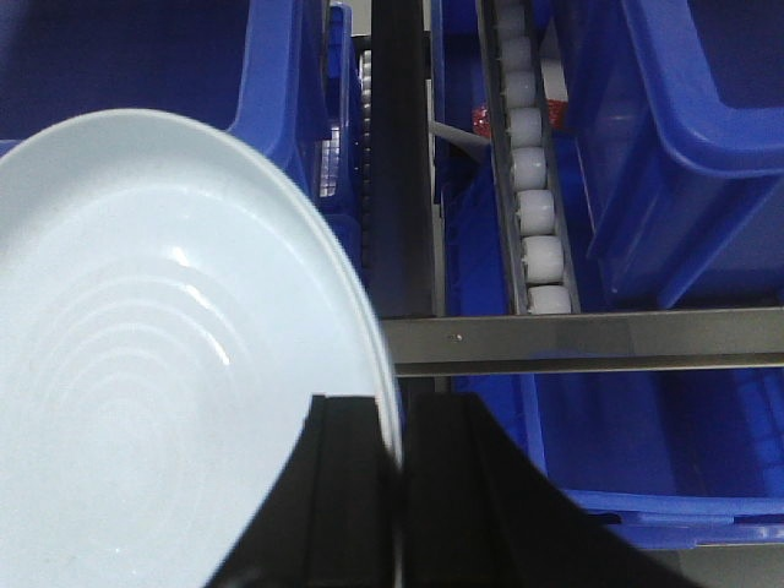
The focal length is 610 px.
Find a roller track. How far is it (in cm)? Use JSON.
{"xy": [533, 185], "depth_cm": 40.7}
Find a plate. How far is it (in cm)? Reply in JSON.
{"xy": [148, 366], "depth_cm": 15.7}
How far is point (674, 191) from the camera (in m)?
0.251
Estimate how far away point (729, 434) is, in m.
0.775
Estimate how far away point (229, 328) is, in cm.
14.9
